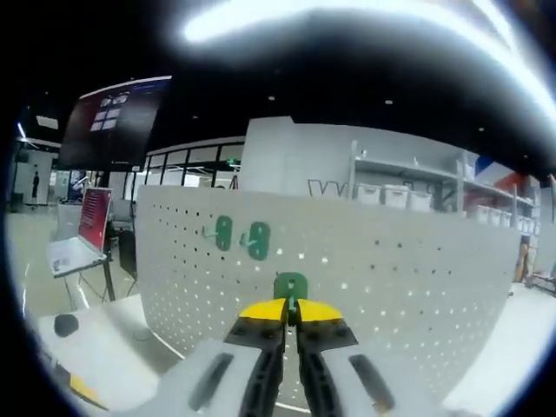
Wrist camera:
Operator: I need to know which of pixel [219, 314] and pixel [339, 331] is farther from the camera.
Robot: Pixel [219, 314]
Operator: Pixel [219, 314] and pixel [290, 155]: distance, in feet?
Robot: 9.1 feet
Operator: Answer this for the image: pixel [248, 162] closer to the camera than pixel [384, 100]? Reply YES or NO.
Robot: NO
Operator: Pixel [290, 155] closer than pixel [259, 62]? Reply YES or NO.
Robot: NO
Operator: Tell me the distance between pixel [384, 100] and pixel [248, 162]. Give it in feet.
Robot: 7.5 feet
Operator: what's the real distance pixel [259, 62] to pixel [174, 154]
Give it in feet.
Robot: 11.9 feet
